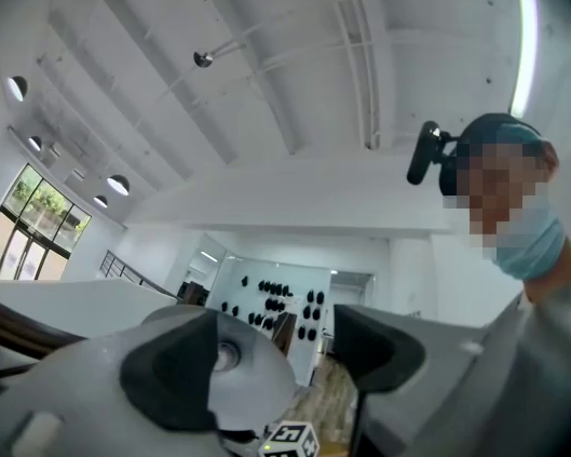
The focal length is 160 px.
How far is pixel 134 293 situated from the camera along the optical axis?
4.423ft

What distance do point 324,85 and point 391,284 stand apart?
3.98 metres

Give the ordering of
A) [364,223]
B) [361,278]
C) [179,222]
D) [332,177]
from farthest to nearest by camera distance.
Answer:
1. [361,278]
2. [179,222]
3. [332,177]
4. [364,223]

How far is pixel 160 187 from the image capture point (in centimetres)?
445.7

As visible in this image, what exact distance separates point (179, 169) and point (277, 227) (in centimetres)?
372.2

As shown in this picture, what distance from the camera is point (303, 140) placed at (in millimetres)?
2942

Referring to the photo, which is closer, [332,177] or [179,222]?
[332,177]

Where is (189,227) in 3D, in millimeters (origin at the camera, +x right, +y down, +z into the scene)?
(-2022, -27, 3110)

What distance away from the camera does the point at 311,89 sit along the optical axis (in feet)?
6.90

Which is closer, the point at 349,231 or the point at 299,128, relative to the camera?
the point at 349,231

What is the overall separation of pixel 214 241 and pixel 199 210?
1.31m

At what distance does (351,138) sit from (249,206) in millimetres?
2167

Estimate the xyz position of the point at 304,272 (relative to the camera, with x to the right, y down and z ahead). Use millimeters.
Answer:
(506, 1135, 4100)

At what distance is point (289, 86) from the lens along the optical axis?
2.14 metres

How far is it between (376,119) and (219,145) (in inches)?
124.52

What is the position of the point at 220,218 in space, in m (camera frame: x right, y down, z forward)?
(-1.105, -0.170, 2.658)

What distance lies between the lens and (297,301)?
380.4cm

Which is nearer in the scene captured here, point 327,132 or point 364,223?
point 364,223

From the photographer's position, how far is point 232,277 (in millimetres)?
4496

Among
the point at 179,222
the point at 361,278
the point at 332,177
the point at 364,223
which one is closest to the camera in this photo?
the point at 364,223

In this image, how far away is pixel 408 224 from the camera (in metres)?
1.56

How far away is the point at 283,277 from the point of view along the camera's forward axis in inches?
164.14

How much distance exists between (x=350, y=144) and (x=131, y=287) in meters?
3.88
